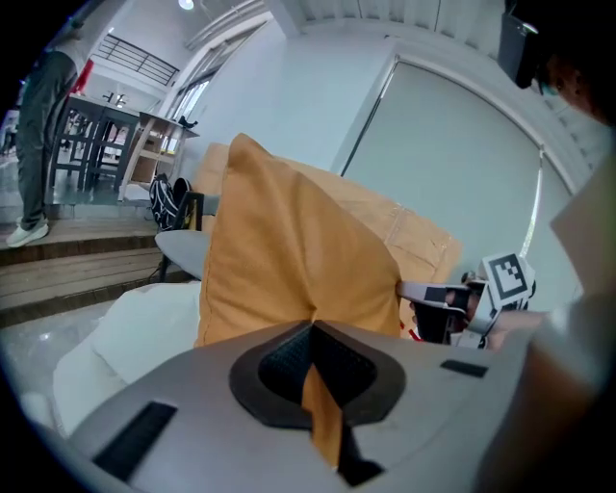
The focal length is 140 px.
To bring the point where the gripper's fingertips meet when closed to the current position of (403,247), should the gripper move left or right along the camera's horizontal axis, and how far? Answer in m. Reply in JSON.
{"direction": "right", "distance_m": 0.465}

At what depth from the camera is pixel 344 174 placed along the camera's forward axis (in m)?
0.97

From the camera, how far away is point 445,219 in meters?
0.78

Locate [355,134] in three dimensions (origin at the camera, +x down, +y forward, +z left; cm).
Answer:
(-78.4, 83.9, -31.1)

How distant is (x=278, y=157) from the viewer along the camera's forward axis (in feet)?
2.82

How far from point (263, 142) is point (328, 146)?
50.8 cm

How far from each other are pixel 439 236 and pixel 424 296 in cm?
69.1

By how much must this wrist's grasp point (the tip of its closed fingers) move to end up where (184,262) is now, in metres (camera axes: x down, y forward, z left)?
(0.003, 0.304, 0.454)

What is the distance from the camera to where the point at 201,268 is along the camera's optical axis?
43.9 cm

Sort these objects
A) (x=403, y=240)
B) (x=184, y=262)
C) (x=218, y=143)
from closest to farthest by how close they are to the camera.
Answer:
(x=184, y=262) < (x=403, y=240) < (x=218, y=143)

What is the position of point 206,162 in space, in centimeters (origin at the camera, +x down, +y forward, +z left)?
(-74.6, 101.1, 92.3)

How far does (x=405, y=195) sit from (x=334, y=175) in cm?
52.5

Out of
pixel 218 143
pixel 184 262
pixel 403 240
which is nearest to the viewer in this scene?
pixel 184 262

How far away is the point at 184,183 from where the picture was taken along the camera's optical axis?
0.89 meters

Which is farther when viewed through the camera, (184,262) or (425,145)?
(425,145)

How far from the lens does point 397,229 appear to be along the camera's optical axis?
67.3 cm

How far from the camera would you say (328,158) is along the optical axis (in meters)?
0.78

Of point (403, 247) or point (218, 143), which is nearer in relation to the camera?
point (403, 247)

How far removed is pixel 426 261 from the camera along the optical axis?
633 mm

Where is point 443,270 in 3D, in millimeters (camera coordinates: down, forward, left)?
(125, 606, -700)

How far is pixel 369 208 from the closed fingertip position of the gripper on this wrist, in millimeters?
710

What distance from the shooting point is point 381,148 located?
865 millimetres

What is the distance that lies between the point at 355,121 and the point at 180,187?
140.8 centimetres

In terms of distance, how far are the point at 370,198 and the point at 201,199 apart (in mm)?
890

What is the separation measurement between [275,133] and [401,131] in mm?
929

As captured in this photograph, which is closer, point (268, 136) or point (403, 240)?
point (403, 240)
